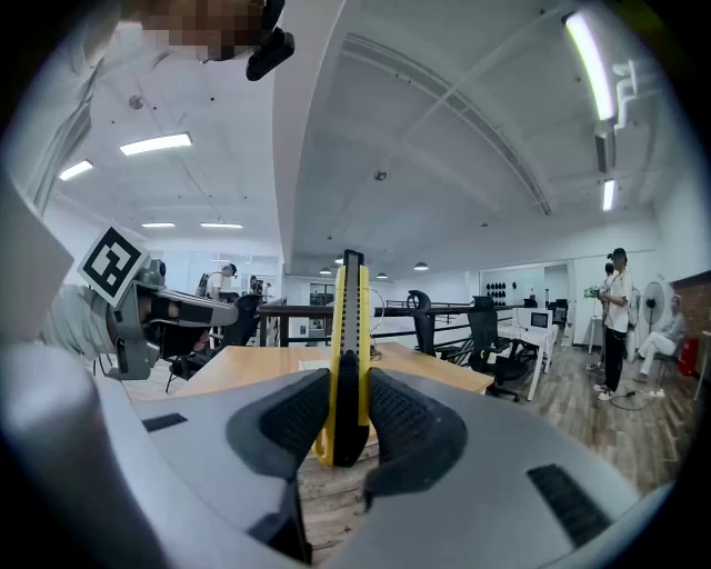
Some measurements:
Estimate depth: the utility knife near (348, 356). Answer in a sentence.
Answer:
I'd estimate 0.11 metres.
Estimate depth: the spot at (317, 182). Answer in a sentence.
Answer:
I'd estimate 3.02 metres.
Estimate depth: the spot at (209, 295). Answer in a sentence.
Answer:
I'd estimate 2.23 metres.
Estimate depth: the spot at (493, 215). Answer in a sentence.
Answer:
I'd estimate 3.52 metres.
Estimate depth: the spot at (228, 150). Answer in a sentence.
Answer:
I'd estimate 2.16 metres.
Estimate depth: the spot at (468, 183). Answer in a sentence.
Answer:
I'd estimate 2.71 metres.
